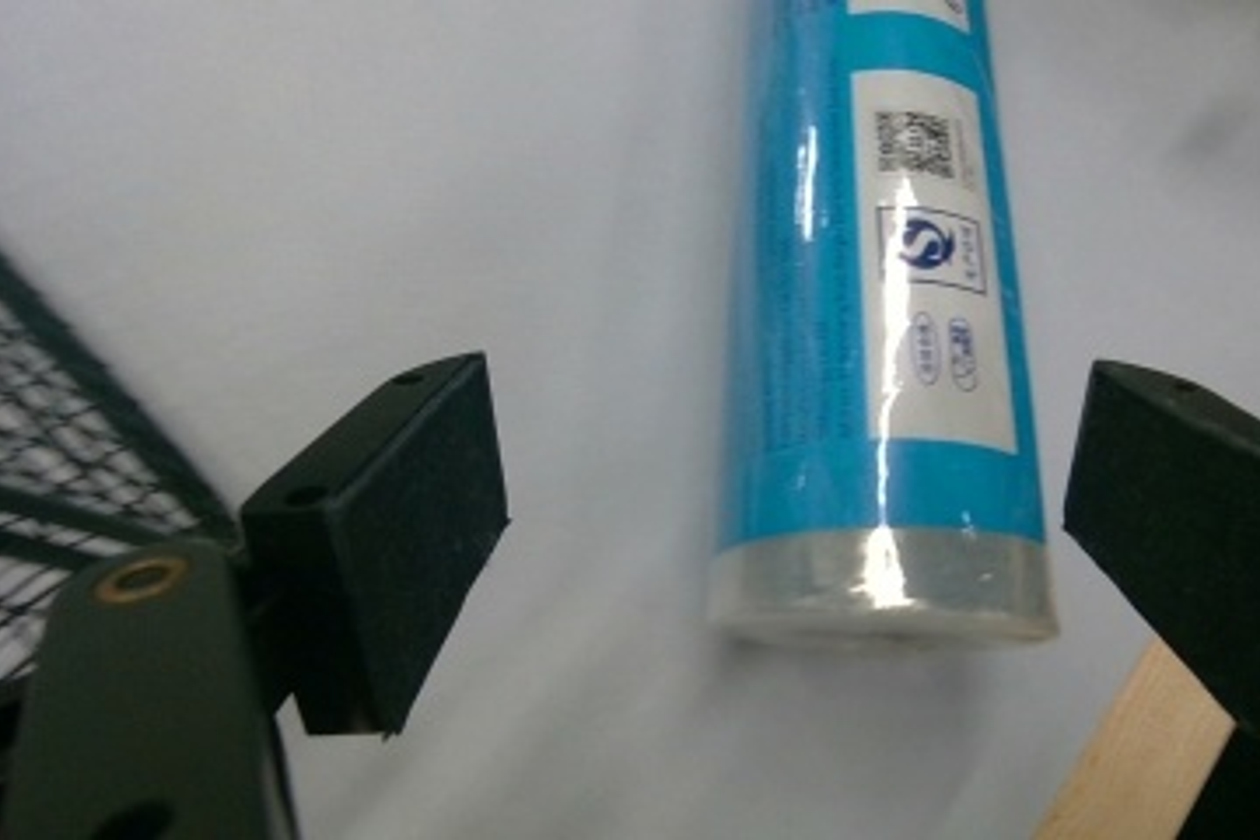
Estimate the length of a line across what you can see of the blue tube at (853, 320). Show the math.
True size ≈ 5.1 cm
Endpoints: (739, 322), (1023, 318)
Size in pixels = √((1023 − 739)² + (322 − 318)²) = 284 px
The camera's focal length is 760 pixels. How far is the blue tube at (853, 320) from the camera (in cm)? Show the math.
Distance = focal length × true size / size in pixels = 760 × 5.1 / 284 = 13.6 cm
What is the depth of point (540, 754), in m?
0.15
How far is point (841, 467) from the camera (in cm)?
11.9
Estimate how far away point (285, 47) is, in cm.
20.8
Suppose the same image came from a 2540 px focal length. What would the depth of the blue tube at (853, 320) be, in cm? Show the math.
Distance = focal length × true size / size in pixels = 2540 × 5.1 / 284 = 45.6 cm
